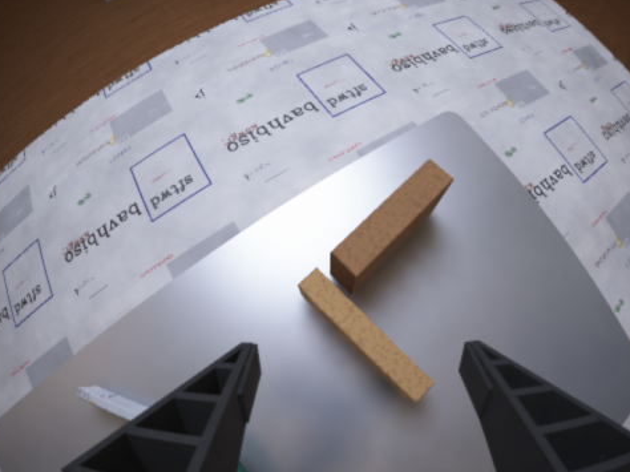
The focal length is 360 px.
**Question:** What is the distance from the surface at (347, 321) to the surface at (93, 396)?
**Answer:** About 20 cm

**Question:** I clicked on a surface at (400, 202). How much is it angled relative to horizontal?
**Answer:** About 0 deg

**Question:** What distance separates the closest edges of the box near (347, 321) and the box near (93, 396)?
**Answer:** About 14 cm

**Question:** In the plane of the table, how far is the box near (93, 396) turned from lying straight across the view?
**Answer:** About 13 deg

